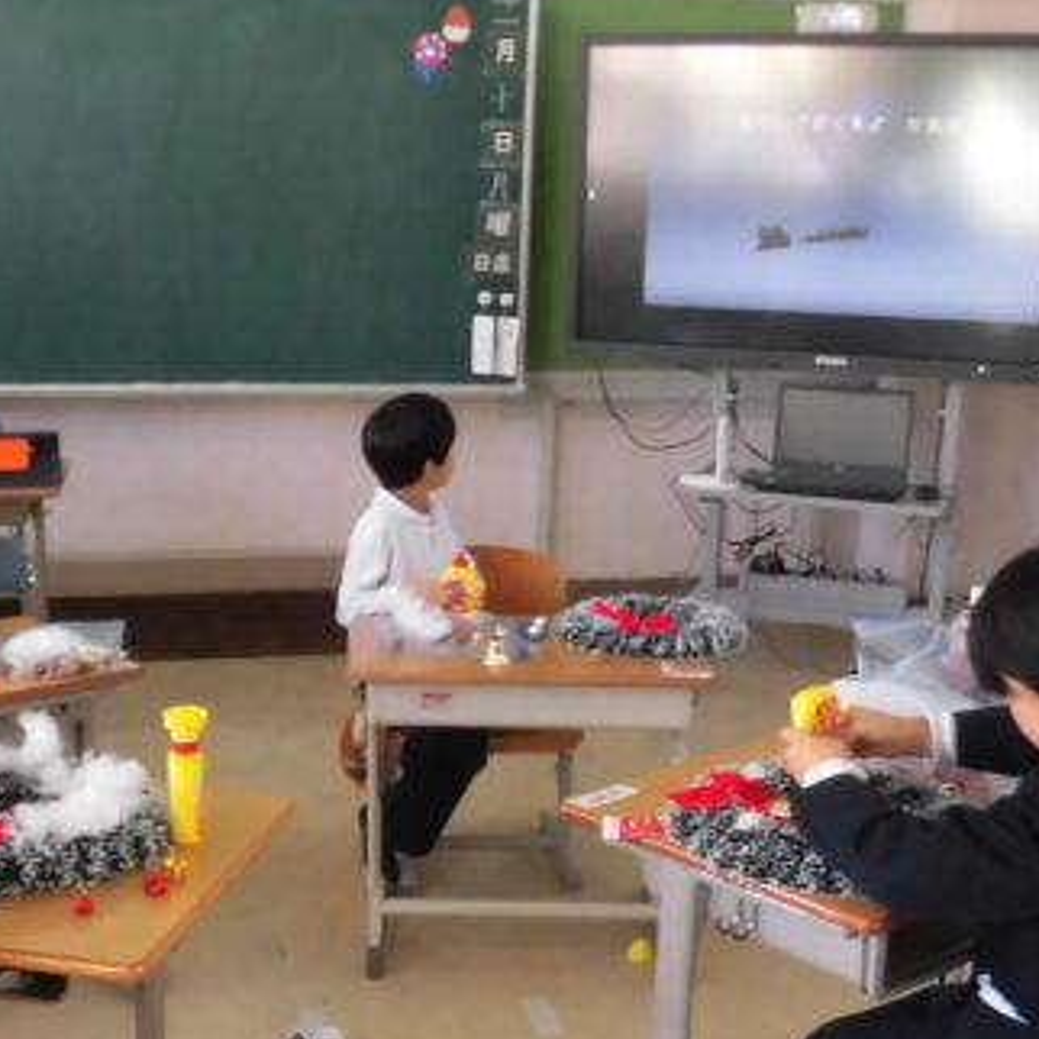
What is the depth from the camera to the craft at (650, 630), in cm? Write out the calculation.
Opposite edges: (555, 623), (747, 630)
Real span across the view ≈ 35.6 cm
Span in the image = √((747 − 555)² + (630 − 623)²) = 192 px
Focal length ≈ 1830 px
Depth = focal length × real span ÷ span in the image = 1830 × 35.6 ÷ 192 = 339.3 cm
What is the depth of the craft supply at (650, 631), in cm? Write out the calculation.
Opposite edges: (555, 623), (747, 629)
Real span across the view ≈ 35.6 cm
Span in the image = √((747 − 555)² + (629 − 623)²) = 192 px
Depth = focal length × real span ÷ span in the image = 1830 × 35.6 ÷ 192 = 339.3 cm
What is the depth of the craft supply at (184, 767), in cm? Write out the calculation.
Opposite edges: (184, 703), (184, 848)
Real span across the view ≈ 16.3 cm
Span in the image = 848 − 703 = 145 px
Depth = focal length × real span ÷ span in the image = 1830 × 16.3 ÷ 145 = 205.7 cm
